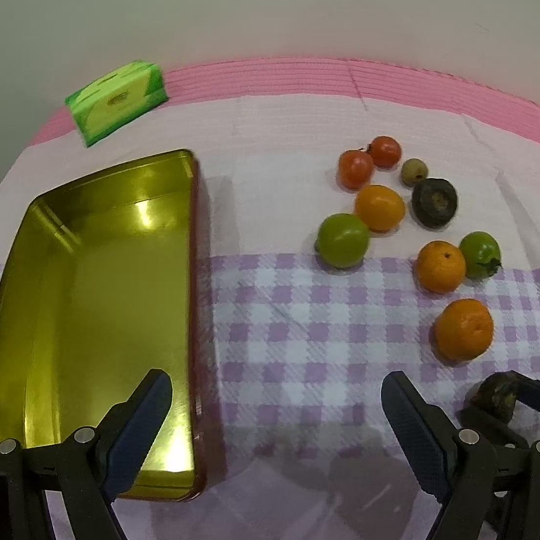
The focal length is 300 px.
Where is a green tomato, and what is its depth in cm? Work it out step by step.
Position in the image: (342, 235)
Edge pixels: (336, 267), (348, 213)
Apparent size = sqrt((348 - 336)^2 + (267 - 213)^2) = 55 px
Real size ≈ 3.7 cm
Distance from the camera = focal length * real size / apparent size = 300 * 3.7 / 55 = 20.2 cm
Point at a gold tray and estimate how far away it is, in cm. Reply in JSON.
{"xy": [95, 304], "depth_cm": 20.7}
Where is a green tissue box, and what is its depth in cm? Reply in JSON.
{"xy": [120, 96], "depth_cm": 29.2}
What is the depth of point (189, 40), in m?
0.352
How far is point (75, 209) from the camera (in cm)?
24.0
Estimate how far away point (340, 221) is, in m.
0.189
